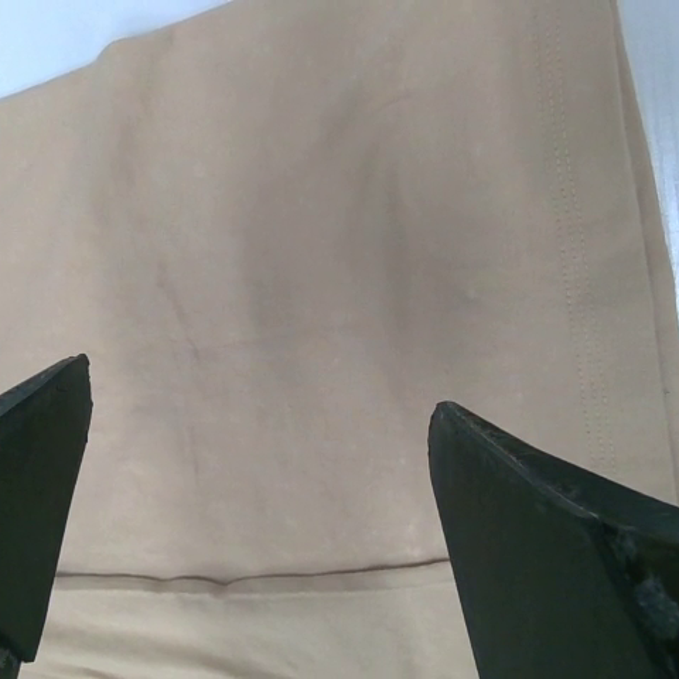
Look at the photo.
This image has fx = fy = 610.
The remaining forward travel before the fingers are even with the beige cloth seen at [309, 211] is 104 millimeters.
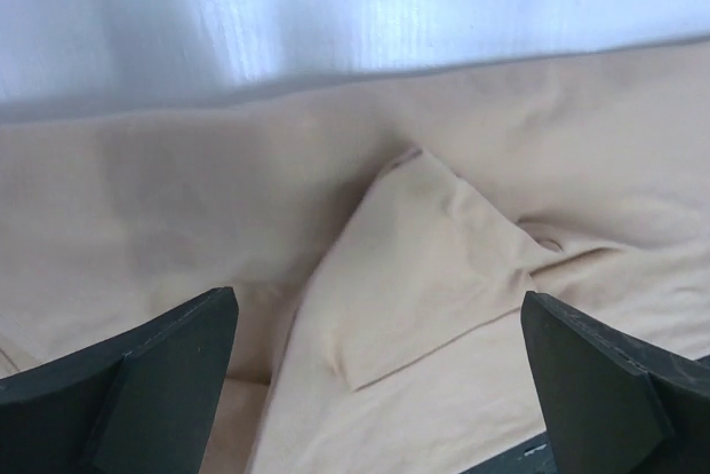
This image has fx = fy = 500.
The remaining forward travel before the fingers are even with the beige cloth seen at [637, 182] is 113 millimeters.
